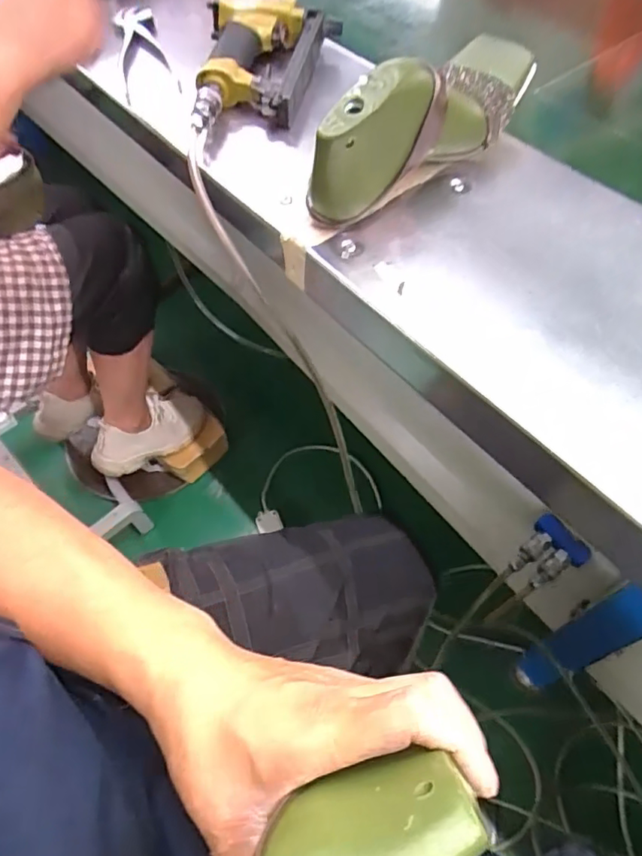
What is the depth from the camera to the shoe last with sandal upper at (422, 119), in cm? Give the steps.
Opposite edges: (306, 192), (535, 61)
Physical span across the view ≈ 21.0 cm
Span in the image = sqrt((535 - 306)^2 + (192 - 61)^2) = 264 px
Focal length ≈ 550 px
Depth = focal length * physical span / span in the image = 550 * 21.0 / 264 = 43.8 cm
